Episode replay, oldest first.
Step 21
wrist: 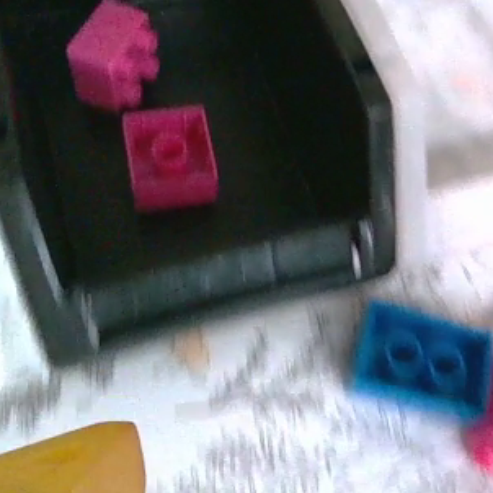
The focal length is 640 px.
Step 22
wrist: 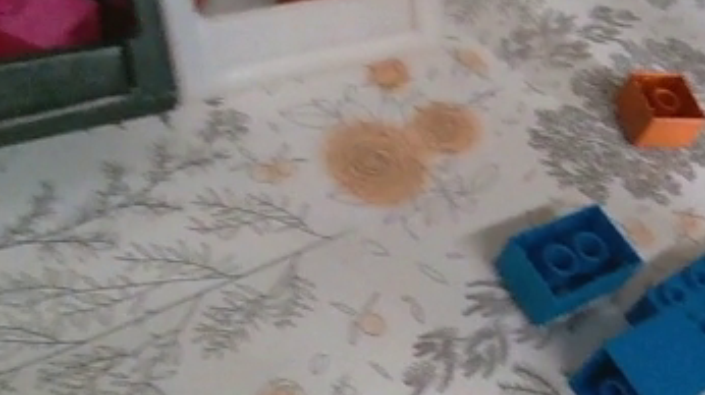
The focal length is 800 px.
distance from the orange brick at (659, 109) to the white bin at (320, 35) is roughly 16.4 centimetres
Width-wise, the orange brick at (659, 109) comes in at 4.1 centimetres.
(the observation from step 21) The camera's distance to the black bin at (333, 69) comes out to 21.6 centimetres.
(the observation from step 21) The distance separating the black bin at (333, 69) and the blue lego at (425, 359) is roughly 10.8 centimetres.
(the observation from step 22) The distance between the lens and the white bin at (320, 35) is 31.7 centimetres.
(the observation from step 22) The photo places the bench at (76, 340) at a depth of 25.6 centimetres.
